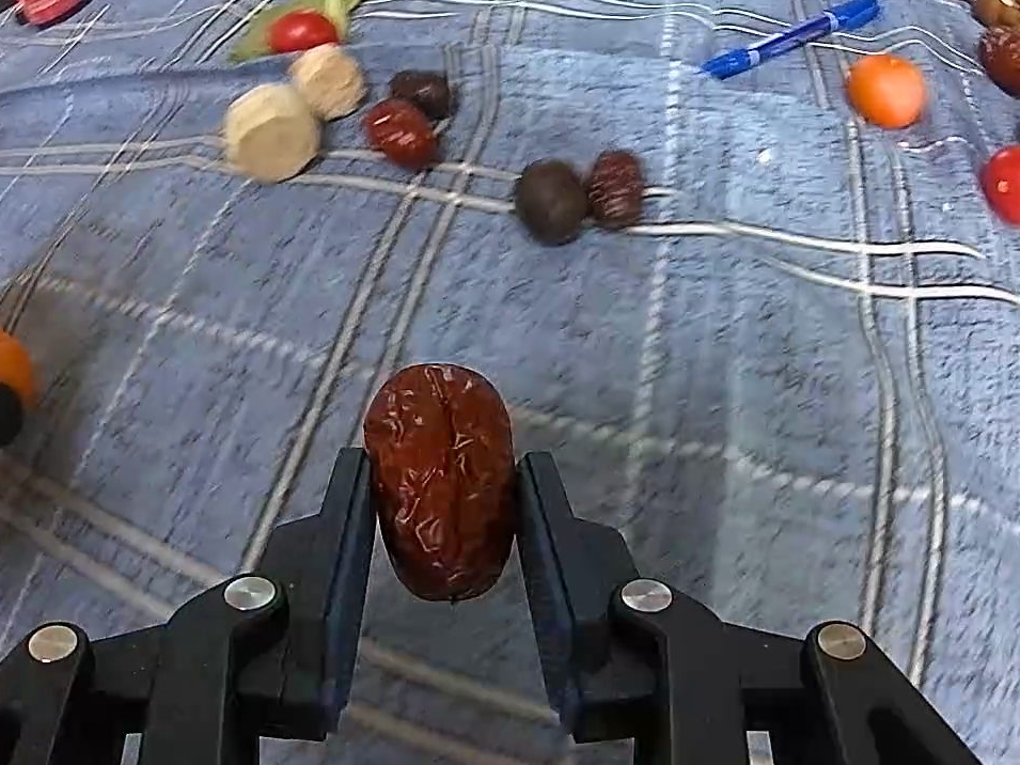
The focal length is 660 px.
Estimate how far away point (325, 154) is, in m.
0.247
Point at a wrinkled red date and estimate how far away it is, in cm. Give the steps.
Pixel: (438, 430)
Endpoints: (430, 364), (456, 599)
Size in pixels = √((456 - 430)² + (599 - 364)²) = 236 px
Actual size ≈ 4.3 cm
Distance from the camera = focal length · actual size / size in pixels = 660 · 4.3 / 236 = 12.0 cm
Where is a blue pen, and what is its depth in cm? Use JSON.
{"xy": [853, 15], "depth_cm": 25.4}
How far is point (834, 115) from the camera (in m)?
0.200
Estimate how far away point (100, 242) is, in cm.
23.9
